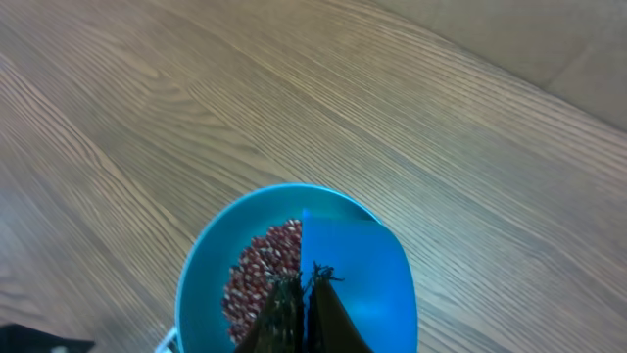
**Please report the distance between the lens and the point at (x=105, y=65). Give it in m.**
Along the camera's viewing axis, the point at (x=105, y=65) is 0.437 m out.

**Depth check: is the point at (x=318, y=297) in front of the point at (x=546, y=92) from the camera's point of view?**
yep

**What's the distance from my viewpoint to the point at (x=224, y=226) (m)?**
From the lens, the point at (x=224, y=226) is about 0.252 m away.

**What's the z-distance of the point at (x=452, y=75) from the camera (m)?**
Looking through the camera, the point at (x=452, y=75) is about 0.375 m away.

**Depth to the point at (x=606, y=29), please. Give it in m.**
Relative to the camera, the point at (x=606, y=29) sits at a depth of 0.274 m.

**From the camera, how far is the point at (x=573, y=81) (m)?**
The point at (x=573, y=81) is at a depth of 0.327 m.

**Say how far the point at (x=105, y=65) is from the point at (x=452, y=75). Give it in m.**
distance from the point at (x=105, y=65) to the point at (x=452, y=75) is roughly 0.458 m

